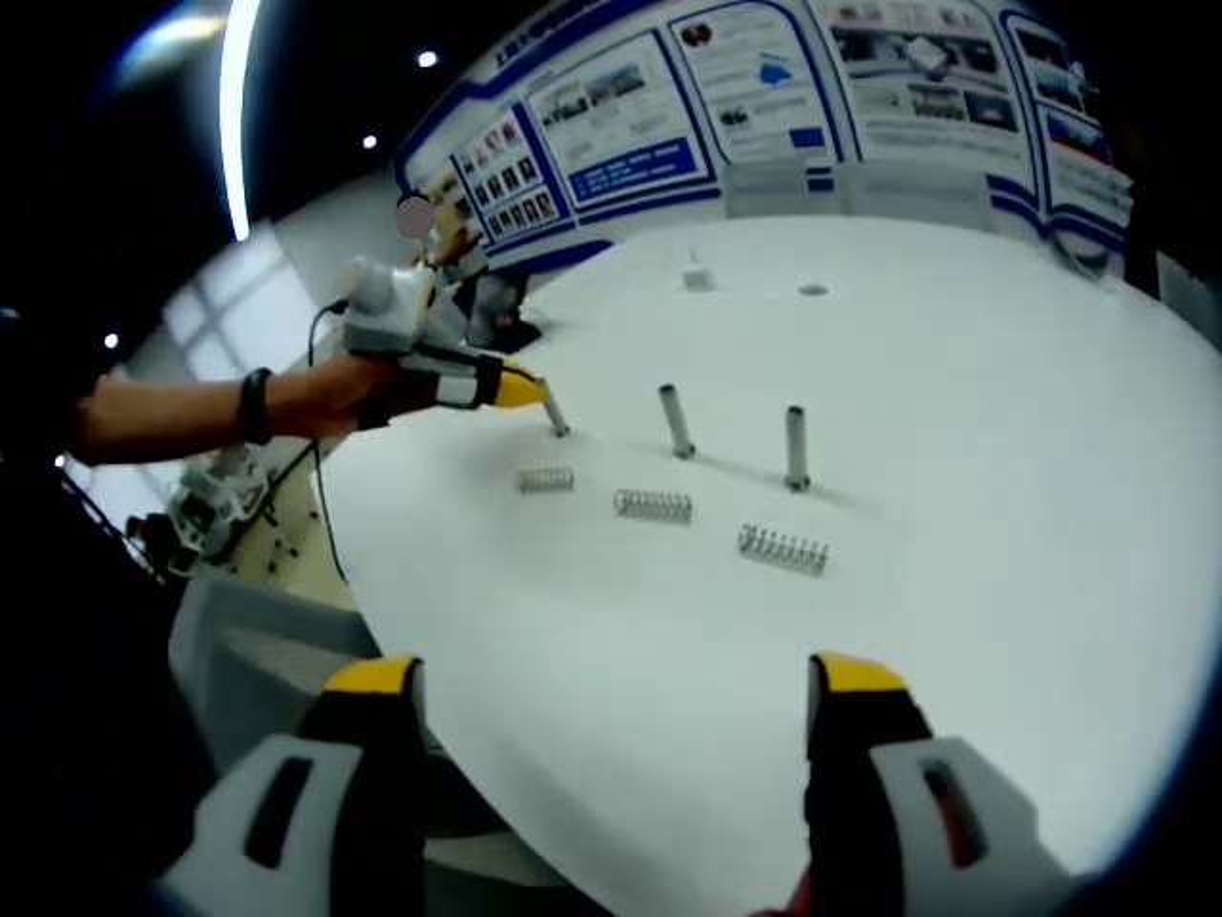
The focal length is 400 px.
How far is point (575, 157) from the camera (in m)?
2.115
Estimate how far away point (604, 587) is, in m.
0.237
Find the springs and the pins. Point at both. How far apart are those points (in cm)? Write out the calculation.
Springs: at (653, 505), depth ~ 27.3 cm
Pins: at (673, 421), depth ~ 27.7 cm
Gap across the image ~ 6.0 cm
Depth gap = 27.7 - 27.3 = 0.4 cm
Total distance = sqrt(gap across the image**2 + depth gap**2) = sqrt(6.0**2 + 0.4**2) = 6.0 cm
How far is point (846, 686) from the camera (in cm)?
8.4
